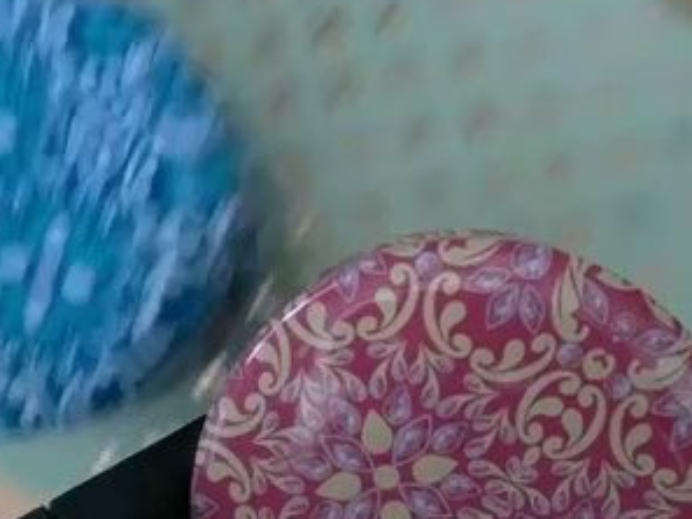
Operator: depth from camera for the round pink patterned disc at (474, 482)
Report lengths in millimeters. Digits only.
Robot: 80
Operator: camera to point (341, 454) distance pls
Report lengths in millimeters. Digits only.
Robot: 82
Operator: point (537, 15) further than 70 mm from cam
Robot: Yes.
